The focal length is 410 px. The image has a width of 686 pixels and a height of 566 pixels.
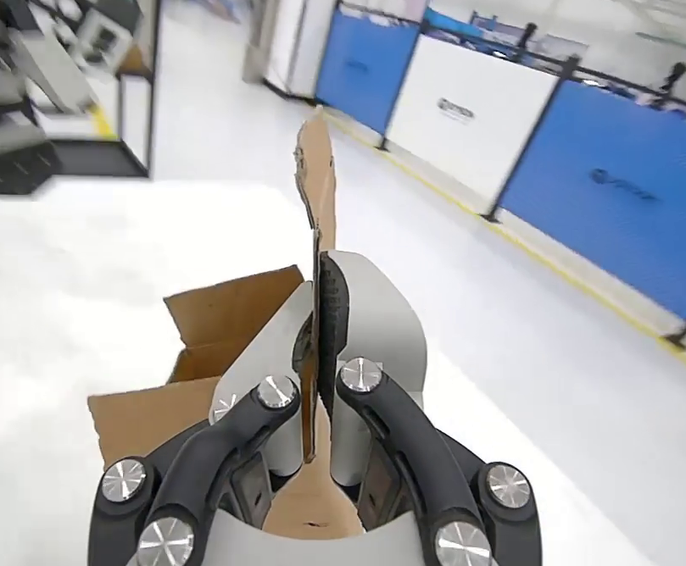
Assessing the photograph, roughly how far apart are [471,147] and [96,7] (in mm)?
2961

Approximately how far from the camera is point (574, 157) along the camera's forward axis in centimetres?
240.7

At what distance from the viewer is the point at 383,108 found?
341.6 centimetres

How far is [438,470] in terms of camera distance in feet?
0.227

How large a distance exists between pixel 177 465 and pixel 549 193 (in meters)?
2.849

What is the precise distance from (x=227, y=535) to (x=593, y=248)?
2778 mm

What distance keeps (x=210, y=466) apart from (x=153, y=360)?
322mm

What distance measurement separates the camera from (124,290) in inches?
16.19

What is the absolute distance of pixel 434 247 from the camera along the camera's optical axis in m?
2.331

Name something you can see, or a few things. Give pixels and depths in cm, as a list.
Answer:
- blue-and-white barrier panels (627,192): 223.8 cm

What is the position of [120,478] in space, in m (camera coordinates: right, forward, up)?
(-0.039, 0.070, -0.034)

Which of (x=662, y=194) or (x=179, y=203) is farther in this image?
(x=662, y=194)

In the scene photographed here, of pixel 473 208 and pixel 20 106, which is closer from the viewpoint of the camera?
pixel 20 106

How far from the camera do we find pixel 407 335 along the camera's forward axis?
0.321 feet

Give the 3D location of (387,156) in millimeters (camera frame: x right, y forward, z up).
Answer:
(312, 3456, 1060)

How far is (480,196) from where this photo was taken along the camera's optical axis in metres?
2.945

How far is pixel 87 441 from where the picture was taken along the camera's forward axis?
0.282 metres

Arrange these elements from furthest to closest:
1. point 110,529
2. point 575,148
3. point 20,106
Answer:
point 575,148
point 20,106
point 110,529
